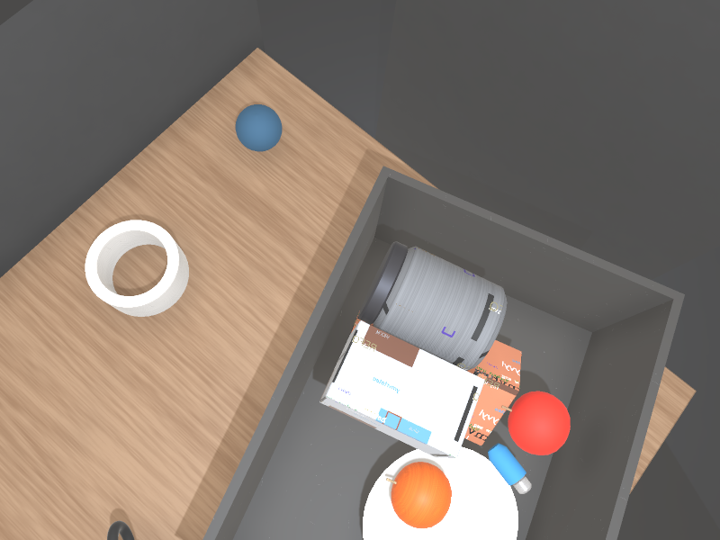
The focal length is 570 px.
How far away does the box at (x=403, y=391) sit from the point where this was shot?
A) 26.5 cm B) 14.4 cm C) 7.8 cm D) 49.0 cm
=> D)
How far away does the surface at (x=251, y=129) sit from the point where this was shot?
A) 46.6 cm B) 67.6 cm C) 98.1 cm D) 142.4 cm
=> B)
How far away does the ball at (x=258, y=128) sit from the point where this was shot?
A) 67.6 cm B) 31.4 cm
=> A)
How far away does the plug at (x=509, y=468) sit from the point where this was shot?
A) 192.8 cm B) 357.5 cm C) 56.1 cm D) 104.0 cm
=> C)
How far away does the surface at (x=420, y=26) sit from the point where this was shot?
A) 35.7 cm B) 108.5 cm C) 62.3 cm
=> B)
